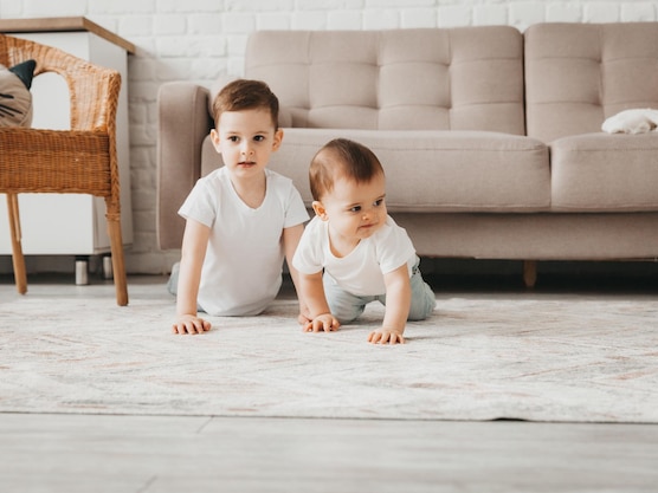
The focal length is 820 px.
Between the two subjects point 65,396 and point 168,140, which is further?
point 168,140

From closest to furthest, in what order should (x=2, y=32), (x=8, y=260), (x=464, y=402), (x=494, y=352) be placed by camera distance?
(x=464, y=402) < (x=494, y=352) < (x=2, y=32) < (x=8, y=260)

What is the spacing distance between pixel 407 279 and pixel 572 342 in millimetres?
336

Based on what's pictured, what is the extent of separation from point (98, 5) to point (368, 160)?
81.0 inches

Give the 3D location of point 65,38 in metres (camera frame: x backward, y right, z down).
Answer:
(-2.70, -0.87, -0.69)

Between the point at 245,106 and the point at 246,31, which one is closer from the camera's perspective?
the point at 245,106

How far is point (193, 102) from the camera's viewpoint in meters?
2.23

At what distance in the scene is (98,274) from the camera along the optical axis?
10.2 ft

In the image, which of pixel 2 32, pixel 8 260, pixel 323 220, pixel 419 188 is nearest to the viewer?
pixel 323 220

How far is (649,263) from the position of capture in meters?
3.03

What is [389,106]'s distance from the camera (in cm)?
284

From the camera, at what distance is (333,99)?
9.31 ft

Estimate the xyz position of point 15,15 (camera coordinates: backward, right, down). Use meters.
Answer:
(-3.20, -1.23, -0.91)

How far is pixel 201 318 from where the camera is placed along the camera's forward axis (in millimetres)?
1855

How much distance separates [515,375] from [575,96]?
1.81m

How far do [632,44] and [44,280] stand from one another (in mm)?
2210

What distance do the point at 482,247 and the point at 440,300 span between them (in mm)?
189

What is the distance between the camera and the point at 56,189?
6.84ft

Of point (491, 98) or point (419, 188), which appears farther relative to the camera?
point (491, 98)

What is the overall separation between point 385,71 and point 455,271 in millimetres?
789

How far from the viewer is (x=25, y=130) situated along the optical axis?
80.6 inches

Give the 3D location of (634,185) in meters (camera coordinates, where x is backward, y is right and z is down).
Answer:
(-2.19, 0.81, -0.16)

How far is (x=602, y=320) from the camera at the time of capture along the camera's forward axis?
184 cm
